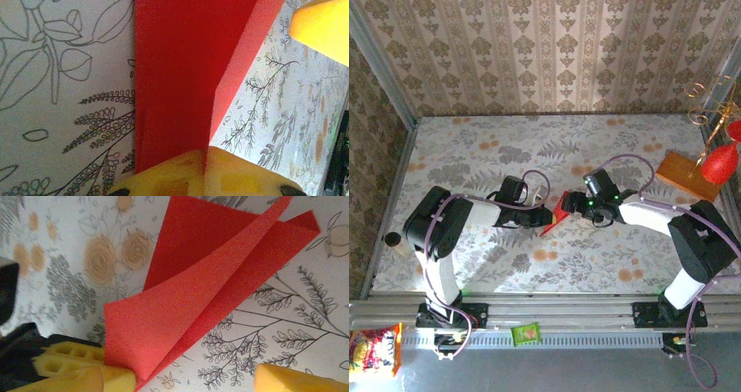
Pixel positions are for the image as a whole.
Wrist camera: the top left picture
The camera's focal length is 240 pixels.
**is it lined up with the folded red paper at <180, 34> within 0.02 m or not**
no

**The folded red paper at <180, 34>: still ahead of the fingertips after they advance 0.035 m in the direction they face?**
no

